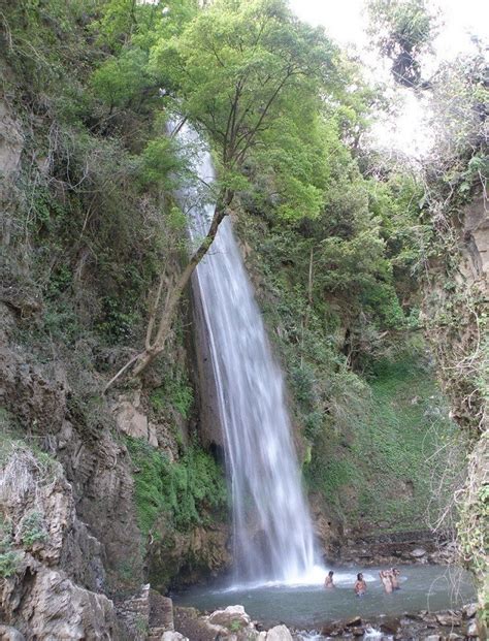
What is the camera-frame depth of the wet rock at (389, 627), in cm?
768.0
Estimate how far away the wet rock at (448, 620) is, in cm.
765.6
